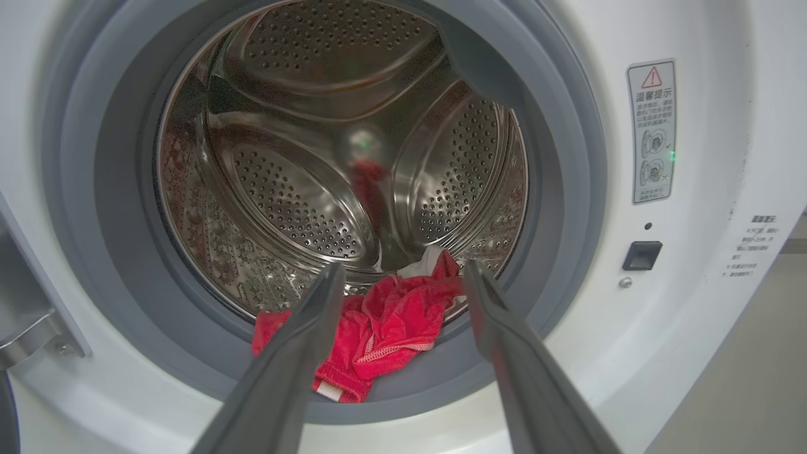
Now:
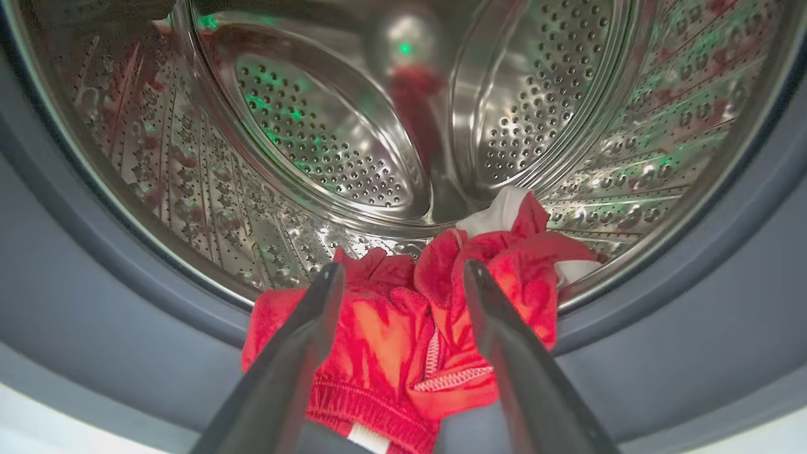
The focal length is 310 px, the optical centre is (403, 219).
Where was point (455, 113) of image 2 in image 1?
[396, 194]
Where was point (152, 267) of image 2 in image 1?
[202, 292]
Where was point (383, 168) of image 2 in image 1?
[343, 228]
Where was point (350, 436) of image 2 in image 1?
[318, 390]
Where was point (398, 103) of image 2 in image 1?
[355, 184]
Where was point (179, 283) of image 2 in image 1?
[216, 303]
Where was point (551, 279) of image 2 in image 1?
[444, 304]
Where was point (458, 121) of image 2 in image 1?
[398, 199]
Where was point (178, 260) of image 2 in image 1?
[215, 289]
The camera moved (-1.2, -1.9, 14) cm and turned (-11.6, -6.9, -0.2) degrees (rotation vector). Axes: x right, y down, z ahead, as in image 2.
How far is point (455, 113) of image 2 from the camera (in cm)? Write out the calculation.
Same point in image 1: (396, 194)
Lens distortion: small
Without the rotation = (396, 194) rotated by (11.6, 6.9, 0.2) degrees = (434, 129)
Shift in x = 434 − 455 = -21 px
Pixels from centre = 434 − 403 = 31 px
Depth = (focal length × move right − pixels from centre × move ahead) ÷ shift = (310 × (-1.2) − 31 × 14) ÷ (-21) = (-372 − 434) ÷ (-21) = -806 ÷ (-21) = 38.4 cm
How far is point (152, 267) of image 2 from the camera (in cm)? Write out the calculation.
Same point in image 1: (202, 292)
Lens distortion: small
Without the rotation = (202, 292) rotated by (11.6, 6.9, 0.2) degrees = (255, 225)
Shift in x = 255 − 152 = 103 px
Pixels from centre = 255 − 403 = -148 px
Depth = (focal length × move right − pixels from centre × move ahead) ÷ shift = (310 × (-1.2) − (-148) × 14) ÷ 103 = (-372 − (-2072)) ÷ 103 = 1700 ÷ 103 = 16.5 cm
